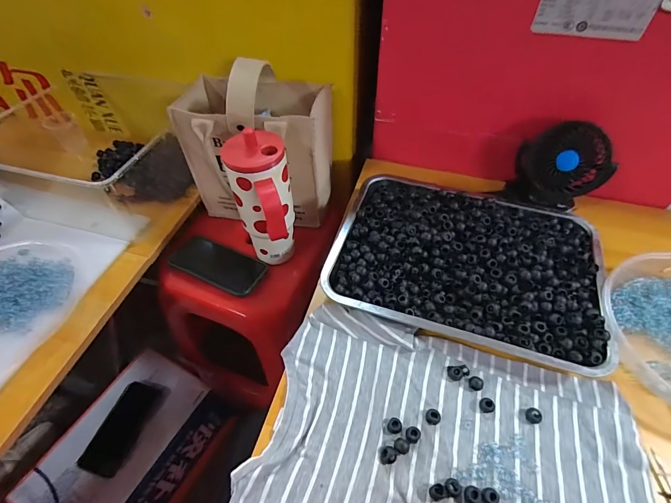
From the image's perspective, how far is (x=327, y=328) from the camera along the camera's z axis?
0.454 metres

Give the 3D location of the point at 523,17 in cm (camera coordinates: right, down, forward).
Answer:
(25.4, -31.7, 48.2)

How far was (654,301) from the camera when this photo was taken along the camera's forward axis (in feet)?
1.498

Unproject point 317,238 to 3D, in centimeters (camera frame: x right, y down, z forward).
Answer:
(-3.5, -2.4, 67.8)

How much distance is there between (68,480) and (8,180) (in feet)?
1.815

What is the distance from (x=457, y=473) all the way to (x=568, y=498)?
10.4cm

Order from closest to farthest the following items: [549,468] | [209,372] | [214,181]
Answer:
[549,468] < [214,181] < [209,372]

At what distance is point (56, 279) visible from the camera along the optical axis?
537mm

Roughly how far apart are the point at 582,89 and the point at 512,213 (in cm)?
19.5

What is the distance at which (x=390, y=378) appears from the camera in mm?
411

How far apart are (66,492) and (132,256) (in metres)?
0.441

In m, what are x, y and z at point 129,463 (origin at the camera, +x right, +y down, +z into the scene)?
(-0.386, 0.398, 0.666)

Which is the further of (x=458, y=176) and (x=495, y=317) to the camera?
(x=458, y=176)

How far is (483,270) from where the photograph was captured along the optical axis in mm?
466

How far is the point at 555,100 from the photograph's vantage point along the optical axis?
0.520 metres

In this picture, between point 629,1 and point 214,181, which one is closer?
point 629,1

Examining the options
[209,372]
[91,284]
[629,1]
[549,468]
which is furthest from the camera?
[209,372]

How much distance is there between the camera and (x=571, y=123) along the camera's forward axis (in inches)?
19.56

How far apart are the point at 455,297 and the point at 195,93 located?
1.749ft

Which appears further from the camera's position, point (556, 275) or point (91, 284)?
point (91, 284)

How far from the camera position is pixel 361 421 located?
1.260ft

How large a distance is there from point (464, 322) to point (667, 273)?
0.318 metres

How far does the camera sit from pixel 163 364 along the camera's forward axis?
778mm
